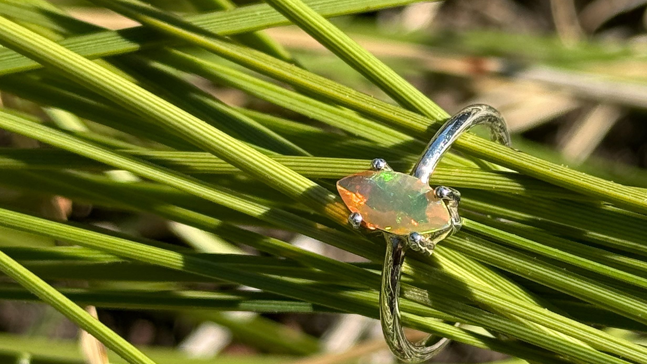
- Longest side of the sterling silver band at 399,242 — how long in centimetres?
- Roughly 2.1 centimetres
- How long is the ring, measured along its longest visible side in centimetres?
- Roughly 2.0 centimetres
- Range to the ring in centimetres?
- Roughly 10.2 centimetres
